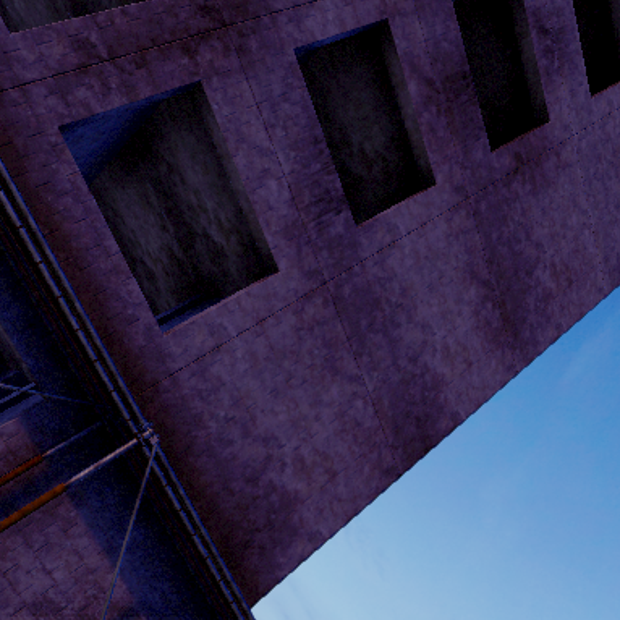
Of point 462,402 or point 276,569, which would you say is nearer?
point 276,569

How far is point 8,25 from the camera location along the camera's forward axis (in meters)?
13.3

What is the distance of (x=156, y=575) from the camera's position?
6851 mm

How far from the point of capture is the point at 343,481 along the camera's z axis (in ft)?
29.6

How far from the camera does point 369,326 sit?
953 cm

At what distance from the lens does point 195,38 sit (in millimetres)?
7801

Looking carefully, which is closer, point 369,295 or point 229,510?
point 229,510

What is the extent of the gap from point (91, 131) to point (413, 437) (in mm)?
8099

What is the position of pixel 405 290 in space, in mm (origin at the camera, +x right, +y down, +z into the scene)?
(1726, -265, 10089)

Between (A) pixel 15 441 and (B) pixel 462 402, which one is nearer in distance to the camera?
(A) pixel 15 441

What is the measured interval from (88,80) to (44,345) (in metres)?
3.42

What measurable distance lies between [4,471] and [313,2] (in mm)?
8377

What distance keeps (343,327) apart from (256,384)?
6.51 feet

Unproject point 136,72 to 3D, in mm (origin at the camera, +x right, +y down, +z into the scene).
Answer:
(-2344, -3093, 7250)

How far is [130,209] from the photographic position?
12880 mm

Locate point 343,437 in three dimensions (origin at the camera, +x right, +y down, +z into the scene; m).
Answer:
(0.59, 2.31, 9.06)

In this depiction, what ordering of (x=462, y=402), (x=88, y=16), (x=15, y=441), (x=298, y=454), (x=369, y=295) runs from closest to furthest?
(x=15, y=441) < (x=88, y=16) < (x=298, y=454) < (x=369, y=295) < (x=462, y=402)

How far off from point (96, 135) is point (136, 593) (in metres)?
7.85

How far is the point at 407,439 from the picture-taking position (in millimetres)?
9979

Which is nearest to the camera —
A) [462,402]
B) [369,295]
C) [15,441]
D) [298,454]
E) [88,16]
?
[15,441]

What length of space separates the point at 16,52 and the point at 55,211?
6.02 feet

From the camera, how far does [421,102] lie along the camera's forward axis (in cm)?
1050

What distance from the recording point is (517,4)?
1250 cm
